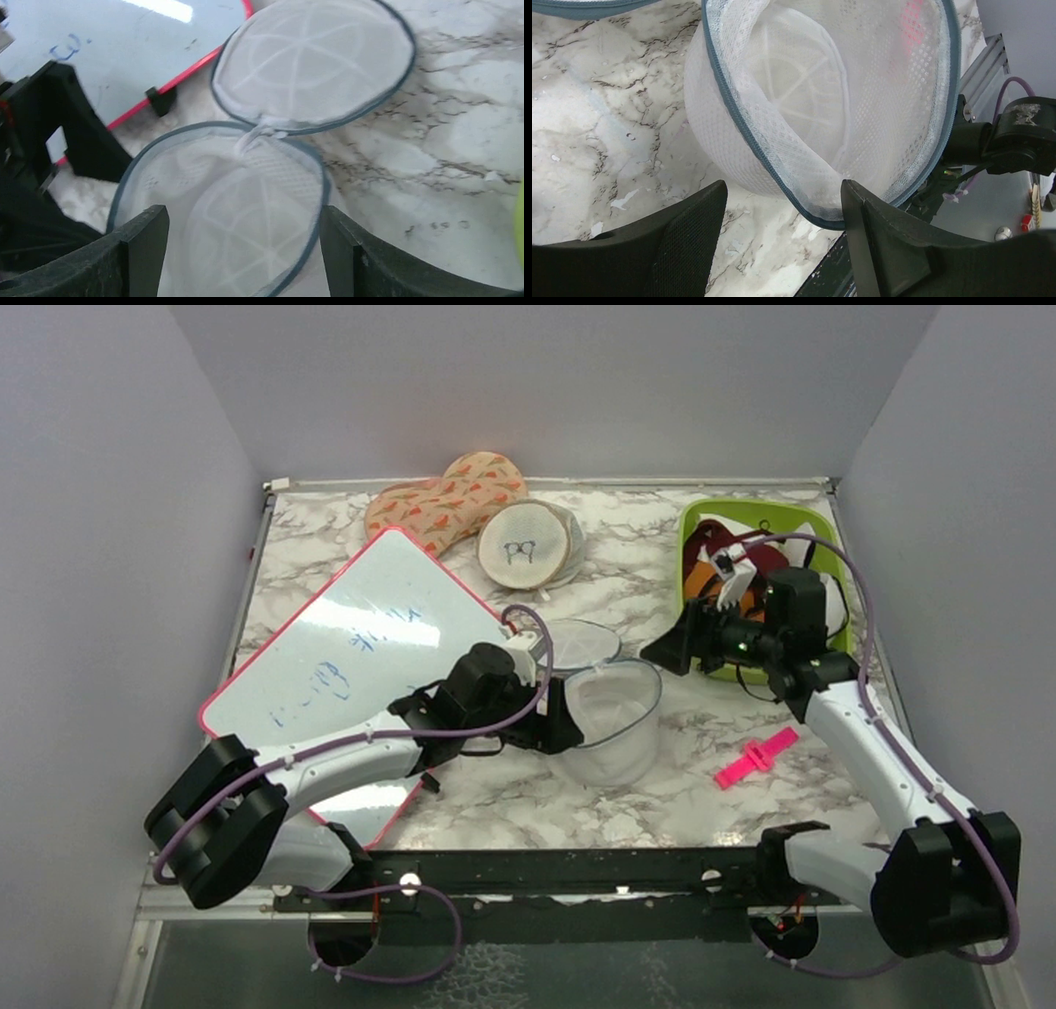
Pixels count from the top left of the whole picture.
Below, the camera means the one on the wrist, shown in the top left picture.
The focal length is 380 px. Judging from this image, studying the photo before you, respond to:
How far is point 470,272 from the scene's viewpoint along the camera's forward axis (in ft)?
0.80

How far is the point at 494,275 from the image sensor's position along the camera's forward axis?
0.24m

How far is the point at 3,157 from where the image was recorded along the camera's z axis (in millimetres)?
246

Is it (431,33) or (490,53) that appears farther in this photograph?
(431,33)

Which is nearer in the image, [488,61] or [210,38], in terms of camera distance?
[488,61]

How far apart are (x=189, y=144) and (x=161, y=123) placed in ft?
0.60

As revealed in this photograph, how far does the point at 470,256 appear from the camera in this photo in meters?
0.25

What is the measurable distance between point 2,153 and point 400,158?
0.918 feet

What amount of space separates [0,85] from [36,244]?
103 millimetres

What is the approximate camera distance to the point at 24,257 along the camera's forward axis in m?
0.23

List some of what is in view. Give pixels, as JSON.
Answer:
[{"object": "bag", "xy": [236, 222]}]

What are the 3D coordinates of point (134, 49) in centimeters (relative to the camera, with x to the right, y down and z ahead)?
(-13.3, -10.3, 39.3)

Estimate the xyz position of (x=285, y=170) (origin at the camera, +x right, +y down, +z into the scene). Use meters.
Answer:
(0.015, 0.014, 0.229)

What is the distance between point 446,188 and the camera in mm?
263

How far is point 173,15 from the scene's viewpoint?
14.64 inches

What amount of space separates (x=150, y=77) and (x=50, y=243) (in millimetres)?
211

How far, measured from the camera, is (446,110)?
273 mm

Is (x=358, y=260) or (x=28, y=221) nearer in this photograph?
(x=358, y=260)
